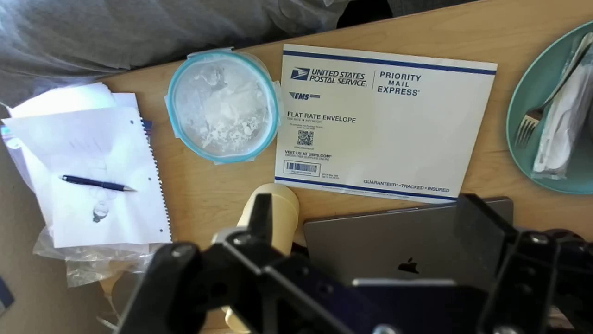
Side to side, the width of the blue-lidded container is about 0.16 meters.
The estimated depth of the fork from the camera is 0.50 meters.
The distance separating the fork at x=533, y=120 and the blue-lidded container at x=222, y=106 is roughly 0.46 meters.
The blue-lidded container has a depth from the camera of 0.48 meters.
